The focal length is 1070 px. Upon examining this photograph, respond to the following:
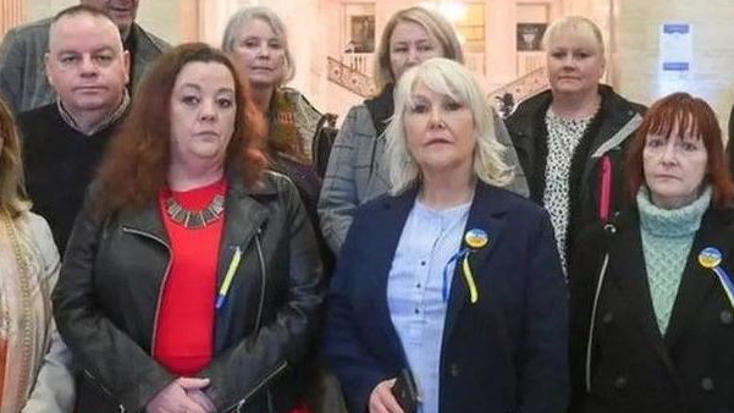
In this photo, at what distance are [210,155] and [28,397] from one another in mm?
872

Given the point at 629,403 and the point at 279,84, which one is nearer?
the point at 629,403

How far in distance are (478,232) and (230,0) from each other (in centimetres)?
1029

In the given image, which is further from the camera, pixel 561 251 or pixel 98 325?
pixel 561 251

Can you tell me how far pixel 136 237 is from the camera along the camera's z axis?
9.81 feet

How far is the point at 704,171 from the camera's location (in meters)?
3.12

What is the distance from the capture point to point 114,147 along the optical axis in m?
3.17

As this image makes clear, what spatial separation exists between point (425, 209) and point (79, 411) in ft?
3.80

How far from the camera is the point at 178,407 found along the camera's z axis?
2.86 meters

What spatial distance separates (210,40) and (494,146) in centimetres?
790

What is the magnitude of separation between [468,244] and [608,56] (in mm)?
6880

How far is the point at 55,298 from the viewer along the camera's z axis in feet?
10.0

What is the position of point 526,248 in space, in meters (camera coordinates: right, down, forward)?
(0.44, 0.12, 2.97)

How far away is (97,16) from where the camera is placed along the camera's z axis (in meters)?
3.54

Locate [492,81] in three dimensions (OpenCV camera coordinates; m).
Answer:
(3.04, -3.02, 25.79)

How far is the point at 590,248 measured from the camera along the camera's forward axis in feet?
10.7

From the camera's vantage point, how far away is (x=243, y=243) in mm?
3001

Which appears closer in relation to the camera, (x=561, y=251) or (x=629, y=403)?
(x=629, y=403)

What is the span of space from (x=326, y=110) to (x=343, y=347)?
808 inches

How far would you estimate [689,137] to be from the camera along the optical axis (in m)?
3.09

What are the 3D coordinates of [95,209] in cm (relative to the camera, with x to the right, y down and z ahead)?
(-77, 1, 307)
